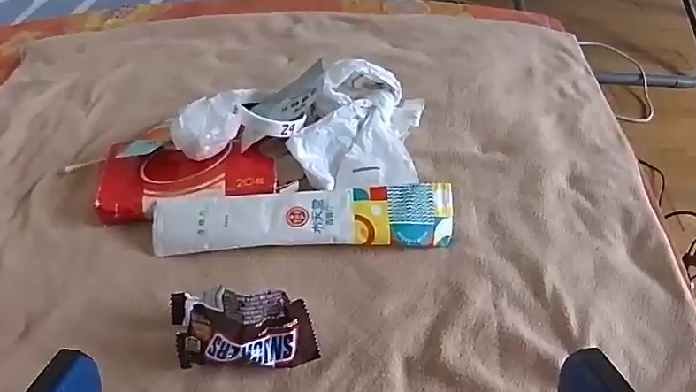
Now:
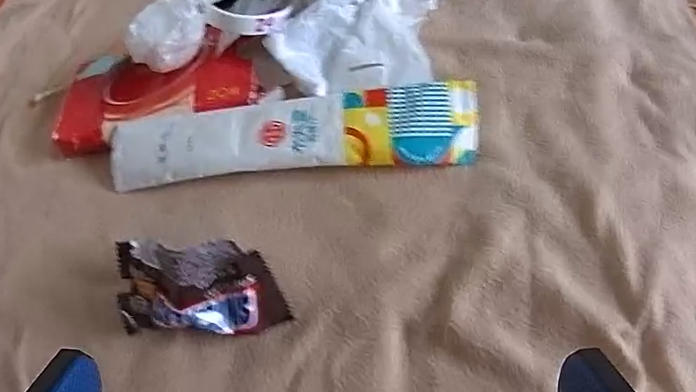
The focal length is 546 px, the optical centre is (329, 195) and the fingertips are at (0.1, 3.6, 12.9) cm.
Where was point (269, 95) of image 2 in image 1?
[288, 186]
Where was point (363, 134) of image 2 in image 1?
[368, 221]
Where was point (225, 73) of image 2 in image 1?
[250, 165]
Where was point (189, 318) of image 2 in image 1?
[244, 352]
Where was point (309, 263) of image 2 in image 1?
[328, 316]
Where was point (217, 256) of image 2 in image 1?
[271, 302]
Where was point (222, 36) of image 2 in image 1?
[247, 135]
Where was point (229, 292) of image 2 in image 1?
[276, 332]
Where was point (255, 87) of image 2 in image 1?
[276, 179]
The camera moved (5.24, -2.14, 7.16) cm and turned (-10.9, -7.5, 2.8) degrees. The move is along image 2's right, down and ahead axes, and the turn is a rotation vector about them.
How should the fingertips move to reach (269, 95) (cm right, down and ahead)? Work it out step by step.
In image 1: (288, 186)
Lens distortion: small
Without the rotation = (288, 186) rotated by (10.9, 7.5, -2.8) degrees = (357, 81)
Parallax in x = 357 - 269 = 88 px
Pixels from centre = 357 - 329 = 28 px
Depth = (focal length * move right - pixels from centre * move ahead) / parallax = (546 * 5.24 - 28 * 7.16) / 88 = (2861.04 - 200.48) / 88 = 2660.56 / 88 = 30.2 cm
Right of the camera ≈ -3.4 cm
Down from the camera ≈ -5.7 cm
From the fingertips = (right, down, depth) - fingertips = (-3.4, -5.7, 30.2) - (0.1, 3.6, 12.9) = (-3.5, -9.3, 17.3) cm
If I closed now, would that point be between the fingertips? no
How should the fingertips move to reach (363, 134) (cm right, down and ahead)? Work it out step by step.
In image 1: (368, 221)
Lens distortion: small
Without the rotation = (368, 221) rotated by (10.9, 7.5, -2.8) degrees = (441, 112)
Parallax in x = 441 - 363 = 78 px
Pixels from centre = 441 - 329 = 112 px
Depth = (focal length * move right - pixels from centre * move ahead) / parallax = (546 * 5.24 - 112 * 7.16) / 78 = (2861.04 - 801.92) / 78 = 2059.12 / 78 = 26.4 cm
Right of the camera = (x - centre x) * depth / focal length = (363 - 329) * 26.4 / 546 = 1.6 cm
Down from the camera = (y - centre y) * depth / focal length = (134 - 195) * 26.4 / 546 = -2.9 cm
From the fingertips = (right, down, depth) - fingertips = (1.6, -2.9, 26.4) - (0.1, 3.6, 12.9) = (1.5, -6.5, 13.5) cm
If I closed now, would that point be between the fingertips? no
